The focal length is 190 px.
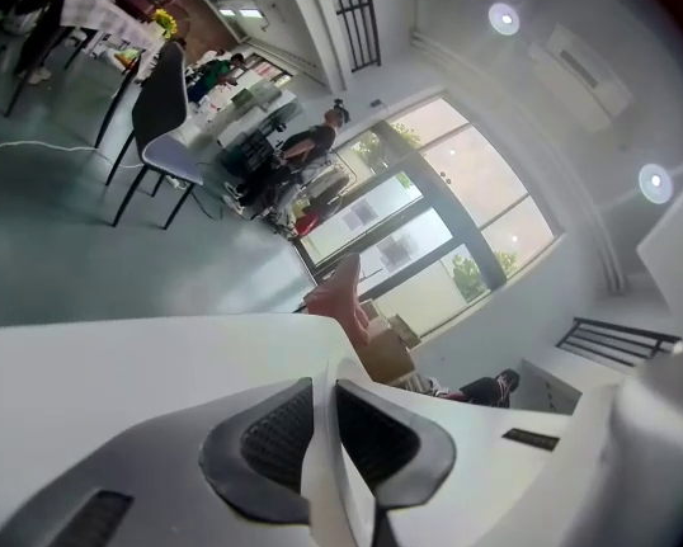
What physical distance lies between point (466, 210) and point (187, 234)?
3.705 meters

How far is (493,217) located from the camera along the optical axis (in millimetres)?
2804

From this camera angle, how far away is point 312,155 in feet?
5.729

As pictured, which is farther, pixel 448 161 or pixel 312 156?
pixel 448 161

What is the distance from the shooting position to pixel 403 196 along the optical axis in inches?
122.18

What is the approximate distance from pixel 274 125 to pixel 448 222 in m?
3.201

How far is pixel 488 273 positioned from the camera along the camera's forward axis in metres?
2.742

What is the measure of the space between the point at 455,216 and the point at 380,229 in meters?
1.258

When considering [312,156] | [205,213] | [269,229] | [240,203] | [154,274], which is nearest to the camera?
[154,274]

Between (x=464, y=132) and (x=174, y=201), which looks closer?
(x=174, y=201)

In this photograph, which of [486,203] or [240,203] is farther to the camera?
[486,203]

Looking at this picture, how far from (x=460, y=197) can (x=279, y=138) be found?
3.426m

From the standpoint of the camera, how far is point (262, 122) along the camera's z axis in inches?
105.37

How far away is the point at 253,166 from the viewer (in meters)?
2.944

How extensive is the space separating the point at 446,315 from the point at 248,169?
13.541ft

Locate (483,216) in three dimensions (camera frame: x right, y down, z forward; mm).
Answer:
(2388, -985, 2838)

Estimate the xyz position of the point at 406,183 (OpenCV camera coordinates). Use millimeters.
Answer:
(1134, -1555, 3108)

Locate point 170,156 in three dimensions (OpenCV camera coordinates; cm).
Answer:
(-81.8, -59.8, 65.7)

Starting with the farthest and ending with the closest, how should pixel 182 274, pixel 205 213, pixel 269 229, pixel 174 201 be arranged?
pixel 269 229 → pixel 205 213 → pixel 174 201 → pixel 182 274

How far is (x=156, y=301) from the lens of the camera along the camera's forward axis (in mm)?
682

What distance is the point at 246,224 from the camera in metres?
2.131

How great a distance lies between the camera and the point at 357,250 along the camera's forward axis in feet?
10.342

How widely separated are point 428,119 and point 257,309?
14.557 feet
